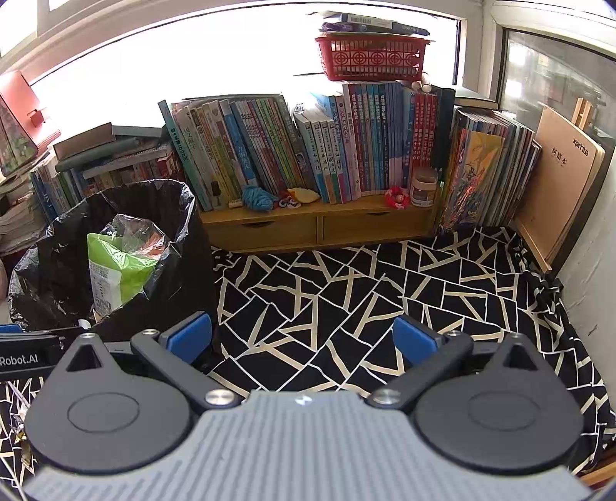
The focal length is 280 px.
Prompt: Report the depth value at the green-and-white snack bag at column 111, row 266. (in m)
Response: 0.275 meters

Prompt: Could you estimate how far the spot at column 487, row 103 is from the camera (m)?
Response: 0.436 meters

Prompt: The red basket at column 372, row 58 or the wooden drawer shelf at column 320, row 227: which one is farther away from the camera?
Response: the wooden drawer shelf

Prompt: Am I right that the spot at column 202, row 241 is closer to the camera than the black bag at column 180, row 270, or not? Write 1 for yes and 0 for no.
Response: 0

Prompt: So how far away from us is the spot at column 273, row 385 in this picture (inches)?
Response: 14.4 inches

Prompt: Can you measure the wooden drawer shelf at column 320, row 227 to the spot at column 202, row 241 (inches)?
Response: 12.3 inches

